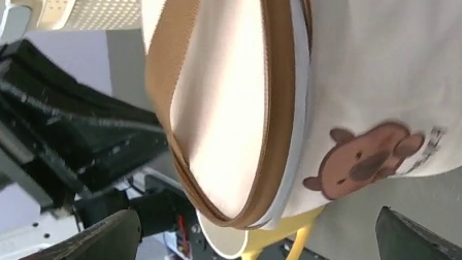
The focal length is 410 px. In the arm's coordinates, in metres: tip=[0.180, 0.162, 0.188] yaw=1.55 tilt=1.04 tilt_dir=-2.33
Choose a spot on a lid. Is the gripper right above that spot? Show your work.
Lid: pixel (289, 64)
Going straight down, the gripper lands at: (442, 162)
Gap right in the picture ≈ 0.000 m
Gap up in the picture ≈ 0.055 m
Picture right, in the arm's axes = (cos(yaw), sin(yaw)) = (cos(1.55), sin(1.55)) = (0.021, 1.000)
Picture up, in the arm's axes = (-sin(yaw), cos(yaw)) = (-1.000, 0.021)
Move = gap right × picture right + gap up × picture up = 0.000 × (0.021, 1.000) + 0.055 × (-1.000, 0.021) = (-0.055, 0.001) m
Target = tip + move = (0.180, 0.162) + (-0.055, 0.001) = (0.125, 0.163) m
Length of the move = √((-0.055)² + 0.001²) = 0.055 m
Lined up (within 0.02 m)? 0.055 ≥ 0.02, so no
